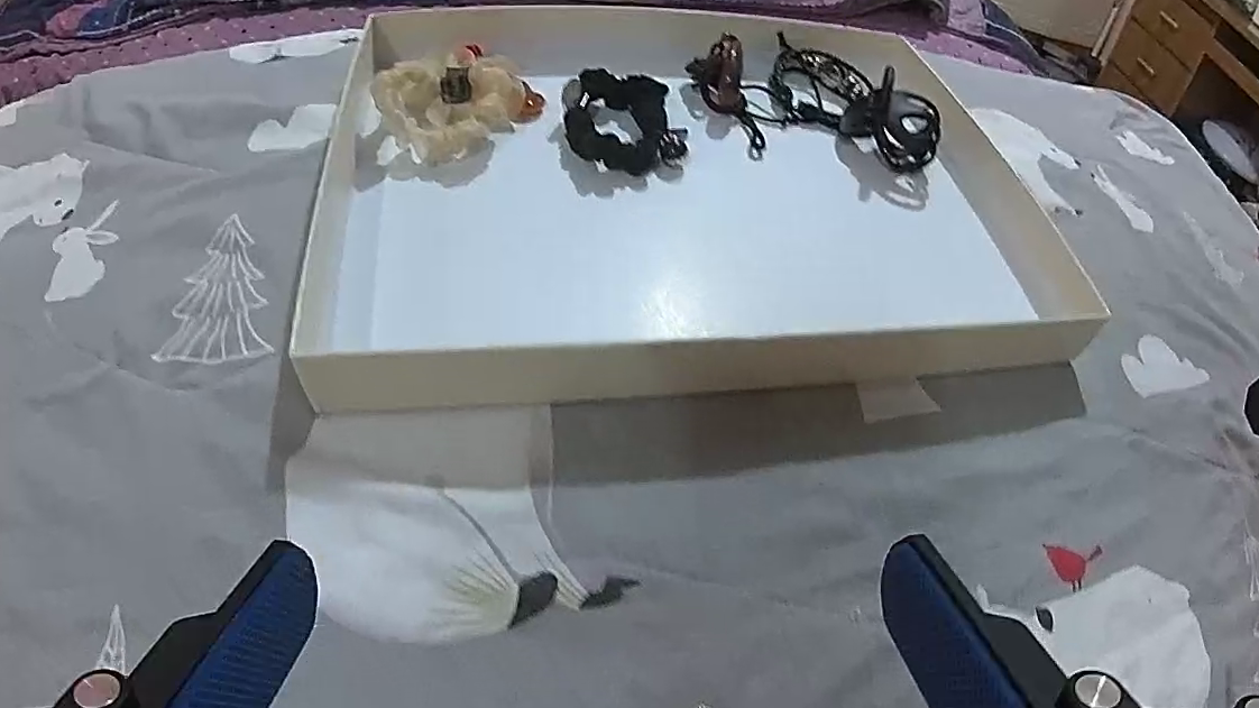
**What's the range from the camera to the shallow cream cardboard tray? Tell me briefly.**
The depth is 0.274 meters.

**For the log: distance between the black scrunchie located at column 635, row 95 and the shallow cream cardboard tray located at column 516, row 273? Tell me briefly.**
My estimate is 0.124 meters.

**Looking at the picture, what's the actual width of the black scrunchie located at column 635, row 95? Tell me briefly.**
Around 0.060 meters across.

